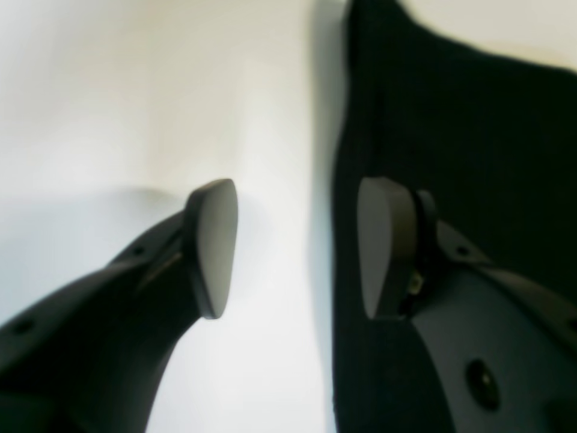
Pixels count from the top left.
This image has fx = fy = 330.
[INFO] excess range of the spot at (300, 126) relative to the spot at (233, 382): 24 mm.
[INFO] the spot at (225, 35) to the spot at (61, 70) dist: 70 mm.
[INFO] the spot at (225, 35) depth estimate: 154 mm.
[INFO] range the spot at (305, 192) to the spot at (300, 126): 32 mm.
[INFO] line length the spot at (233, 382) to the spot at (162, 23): 157 mm.
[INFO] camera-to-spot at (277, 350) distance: 140 mm.
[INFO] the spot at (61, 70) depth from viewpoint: 137 mm.
